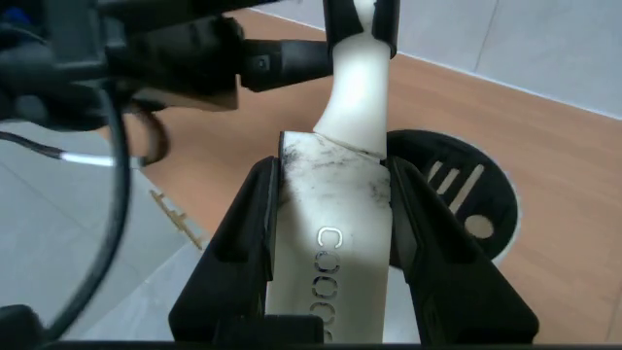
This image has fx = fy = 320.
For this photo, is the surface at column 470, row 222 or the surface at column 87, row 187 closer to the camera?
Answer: Pretty sure it's the surface at column 470, row 222.
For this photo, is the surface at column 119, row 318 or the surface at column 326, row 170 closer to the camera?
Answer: Pretty sure it's the surface at column 326, row 170.
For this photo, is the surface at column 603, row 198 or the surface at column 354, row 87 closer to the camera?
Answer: Pretty sure it's the surface at column 354, row 87.
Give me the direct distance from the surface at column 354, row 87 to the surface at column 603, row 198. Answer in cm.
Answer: About 51.1 centimeters.
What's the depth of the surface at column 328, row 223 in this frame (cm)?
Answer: The depth is 12.2 centimeters.
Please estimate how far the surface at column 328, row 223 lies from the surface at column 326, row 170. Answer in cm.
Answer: It's about 2.1 centimeters.
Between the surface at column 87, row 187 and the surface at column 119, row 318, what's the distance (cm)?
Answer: That's roughly 57.3 centimeters.
